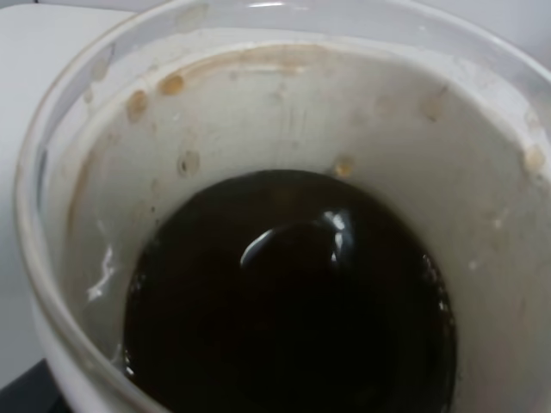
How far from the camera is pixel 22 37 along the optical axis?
0.347 metres

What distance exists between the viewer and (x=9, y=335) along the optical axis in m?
0.228

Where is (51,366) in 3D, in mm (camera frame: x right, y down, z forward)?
(-39, 27, 90)

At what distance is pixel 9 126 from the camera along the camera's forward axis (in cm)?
31.3

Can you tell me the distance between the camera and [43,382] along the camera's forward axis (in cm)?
8.6

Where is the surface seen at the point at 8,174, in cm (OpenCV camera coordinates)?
(-15.1, -1.9, 29.8)

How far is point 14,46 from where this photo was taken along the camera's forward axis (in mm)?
342

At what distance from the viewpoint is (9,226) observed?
0.918ft

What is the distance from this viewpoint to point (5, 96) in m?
0.323

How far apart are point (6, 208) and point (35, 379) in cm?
22.9

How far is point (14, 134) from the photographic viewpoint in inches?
12.23

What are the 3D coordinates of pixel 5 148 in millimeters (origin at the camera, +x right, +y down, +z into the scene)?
(-157, -34, 305)

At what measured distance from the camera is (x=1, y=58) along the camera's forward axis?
13.24 inches
